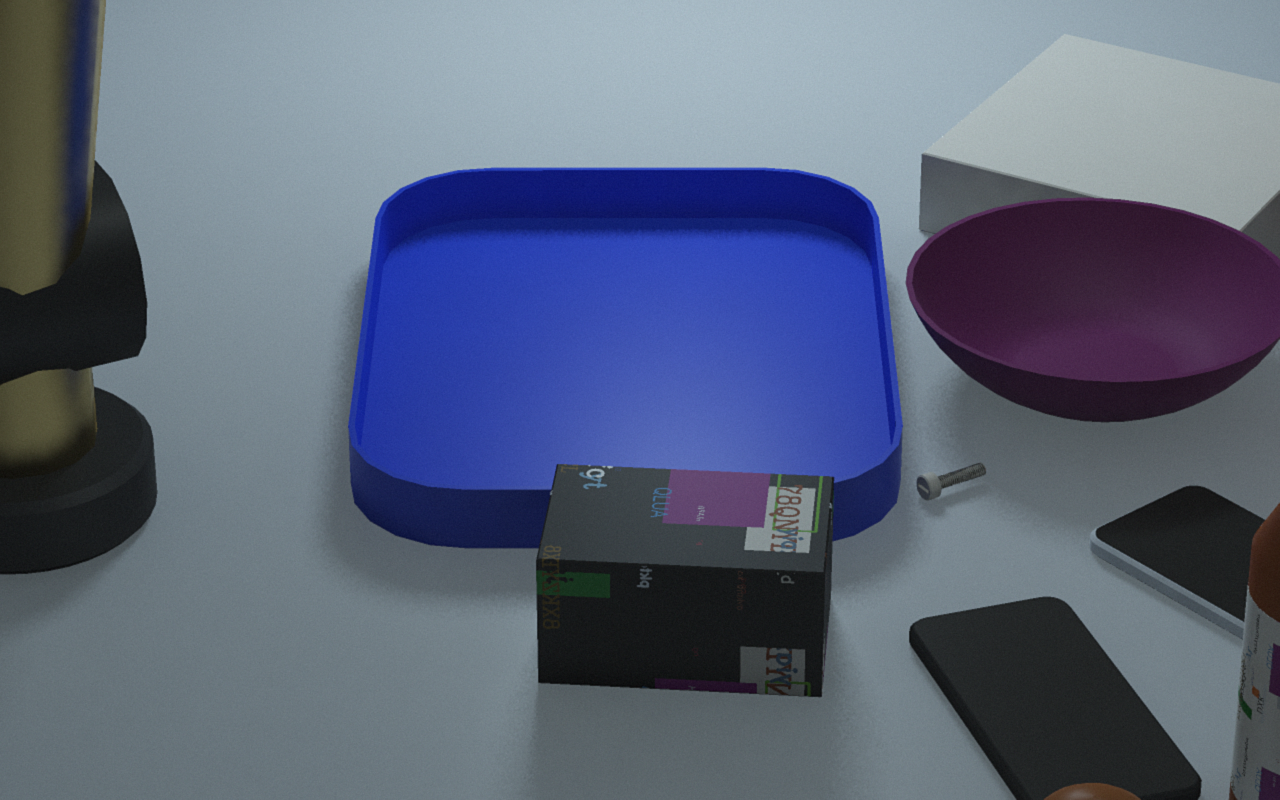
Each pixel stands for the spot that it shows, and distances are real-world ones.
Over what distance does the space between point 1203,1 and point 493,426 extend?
598 mm

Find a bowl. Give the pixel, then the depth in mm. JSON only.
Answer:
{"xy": [1098, 305], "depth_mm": 1813}

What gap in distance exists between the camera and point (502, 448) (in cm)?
171.1

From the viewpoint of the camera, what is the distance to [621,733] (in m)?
1.53

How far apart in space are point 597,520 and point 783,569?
0.268ft

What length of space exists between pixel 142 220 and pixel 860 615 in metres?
0.49

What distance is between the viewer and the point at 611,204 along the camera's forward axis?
189.9 centimetres

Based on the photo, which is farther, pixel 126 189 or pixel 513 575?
pixel 126 189

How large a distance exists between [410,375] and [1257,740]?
0.49 metres

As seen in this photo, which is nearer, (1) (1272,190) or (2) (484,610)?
(2) (484,610)

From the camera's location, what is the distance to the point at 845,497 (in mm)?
1641

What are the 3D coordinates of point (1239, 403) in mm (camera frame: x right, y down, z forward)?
(269, 2, 1751)

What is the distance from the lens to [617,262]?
6.111 feet

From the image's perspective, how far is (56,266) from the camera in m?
1.58

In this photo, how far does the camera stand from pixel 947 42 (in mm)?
2088

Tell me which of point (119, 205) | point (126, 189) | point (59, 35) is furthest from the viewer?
point (126, 189)

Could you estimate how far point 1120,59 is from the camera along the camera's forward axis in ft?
6.46

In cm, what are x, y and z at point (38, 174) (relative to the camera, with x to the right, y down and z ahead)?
(-23.6, -8.9, 153.1)

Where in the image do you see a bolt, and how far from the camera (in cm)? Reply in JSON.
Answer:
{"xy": [936, 483], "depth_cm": 167.3}
